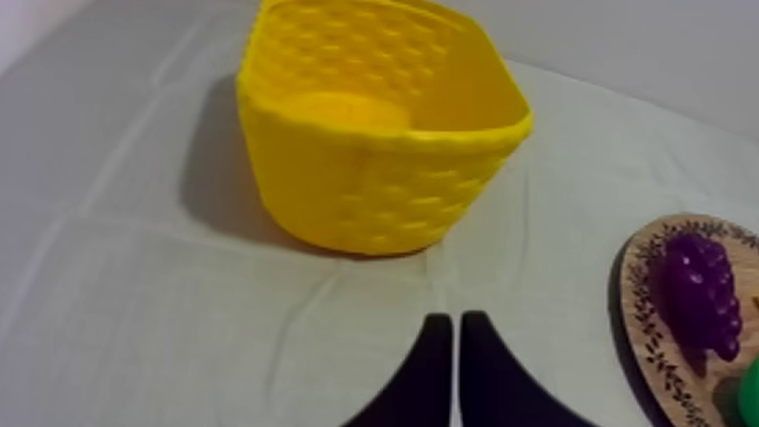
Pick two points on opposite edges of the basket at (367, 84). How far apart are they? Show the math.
Physical size ~ 17.0 cm
Edge pixels: (237, 83), (503, 162)
Size in the image = sqrt((503 - 237)**2 + (162 - 83)**2) = 277 px
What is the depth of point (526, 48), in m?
0.676
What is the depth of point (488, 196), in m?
0.474
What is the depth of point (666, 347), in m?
0.378
